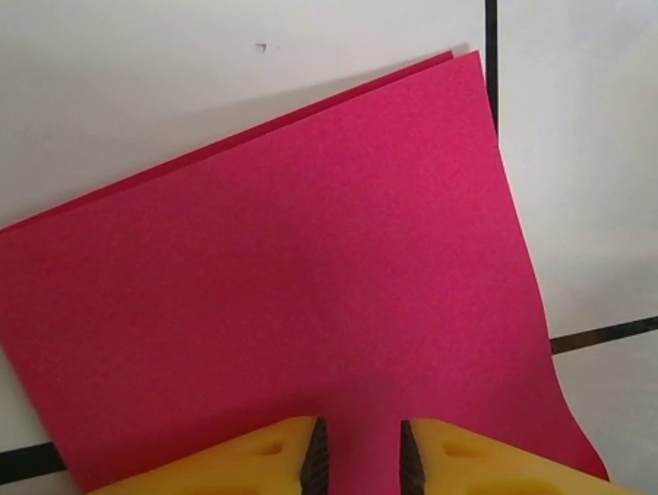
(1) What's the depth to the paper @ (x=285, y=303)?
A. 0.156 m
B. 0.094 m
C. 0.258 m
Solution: B
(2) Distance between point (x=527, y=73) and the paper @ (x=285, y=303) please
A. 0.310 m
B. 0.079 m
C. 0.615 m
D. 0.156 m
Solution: B
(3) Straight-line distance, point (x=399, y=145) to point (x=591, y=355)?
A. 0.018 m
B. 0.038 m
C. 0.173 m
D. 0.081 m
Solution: D
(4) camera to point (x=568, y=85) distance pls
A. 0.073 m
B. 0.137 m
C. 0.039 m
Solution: B
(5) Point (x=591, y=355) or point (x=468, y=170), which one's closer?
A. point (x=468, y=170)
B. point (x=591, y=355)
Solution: A
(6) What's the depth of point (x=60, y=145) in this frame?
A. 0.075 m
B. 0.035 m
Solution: A
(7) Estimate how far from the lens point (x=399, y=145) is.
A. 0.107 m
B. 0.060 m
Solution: A
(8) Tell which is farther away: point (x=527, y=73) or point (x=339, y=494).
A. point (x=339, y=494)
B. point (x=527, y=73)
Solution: B
